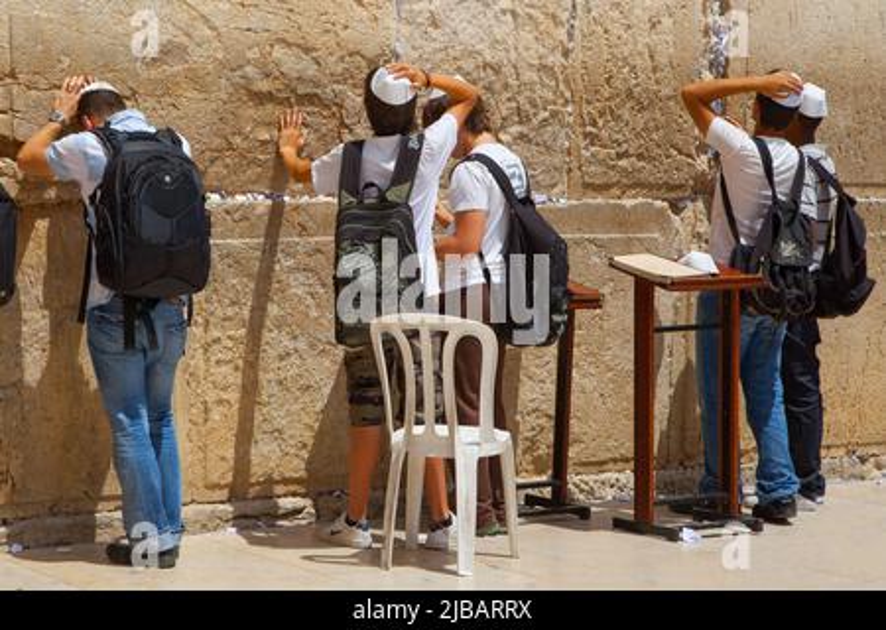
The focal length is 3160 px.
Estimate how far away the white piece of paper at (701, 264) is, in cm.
1218.2
